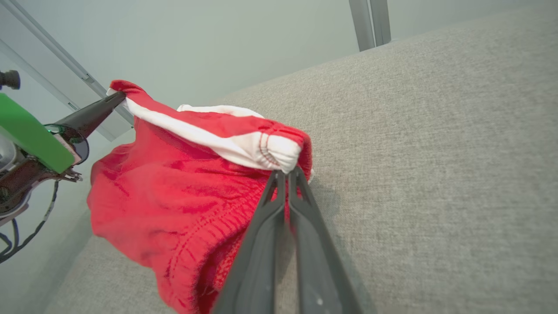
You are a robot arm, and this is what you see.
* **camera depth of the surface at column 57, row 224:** 0.289 meters
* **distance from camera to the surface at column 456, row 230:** 0.089 meters
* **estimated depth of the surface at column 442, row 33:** 0.210 meters
